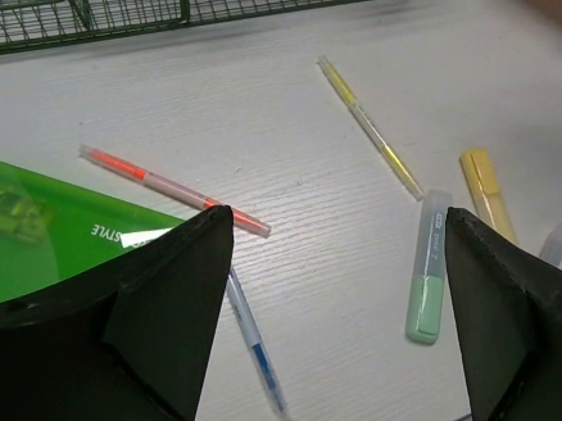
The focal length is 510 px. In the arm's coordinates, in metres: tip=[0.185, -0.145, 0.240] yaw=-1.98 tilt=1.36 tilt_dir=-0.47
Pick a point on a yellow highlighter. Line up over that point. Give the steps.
Yellow highlighter: at (476, 163)
Spot straight below the gripper: (267, 332)
Gap right in the image ≈ 0.163 m
Gap up in the image ≈ 0.139 m
Image right, in the arm's axes = (cos(yaw), sin(yaw)) = (cos(-1.98), sin(-1.98)) = (-0.398, -0.917)
Image up, in the arm's axes = (-sin(yaw), cos(yaw)) = (0.917, -0.398)
Move = gap right * image right + gap up * image up = 0.163 * (-0.398, -0.917) + 0.139 * (0.917, -0.398) = (0.063, -0.205) m
Goal = tip + move = (0.185, -0.145) + (0.063, -0.205) = (0.248, -0.350) m
Length of the move = sqrt(0.063^2 + (-0.205)^2) = 0.214 m
Lined up to begin with (within 0.02 m)? 0.214 >= 0.02, so no
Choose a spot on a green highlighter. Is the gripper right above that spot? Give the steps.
Green highlighter: at (429, 272)
Spot straight below the gripper: (267, 332)
Gap right in the image ≈ 0.116 m
Gap up in the image ≈ 0.045 m
Image right, in the arm's axes = (cos(yaw), sin(yaw)) = (cos(-1.98), sin(-1.98)) = (-0.398, -0.917)
Image up, in the arm's axes = (-sin(yaw), cos(yaw)) = (0.917, -0.398)
Move = gap right * image right + gap up * image up = 0.116 * (-0.398, -0.917) + 0.045 * (0.917, -0.398) = (-0.005, -0.124) m
Goal = tip + move = (0.185, -0.145) + (-0.005, -0.124) = (0.180, -0.269) m
Length of the move = sqrt((-0.005)^2 + (-0.124)^2) = 0.124 m
Lined up (within 0.02 m)? 0.124 >= 0.02, so no
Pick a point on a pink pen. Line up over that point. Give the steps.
Pink pen: at (98, 157)
Spot straight below the gripper: (267, 332)
Gap right in the image ≈ -0.135 m
Gap up in the image ≈ 0.119 m
Image right, in the arm's axes = (cos(yaw), sin(yaw)) = (cos(-1.98), sin(-1.98)) = (-0.398, -0.917)
Image up, in the arm's axes = (-sin(yaw), cos(yaw)) = (0.917, -0.398)
Move = gap right * image right + gap up * image up = -0.135 * (-0.398, -0.917) + 0.119 * (0.917, -0.398) = (0.163, 0.076) m
Goal = tip + move = (0.185, -0.145) + (0.163, 0.076) = (0.348, -0.069) m
Length of the move = sqrt(0.163^2 + 0.076^2) = 0.180 m
Lined up to begin with (within 0.02 m)? 0.180 >= 0.02, so no
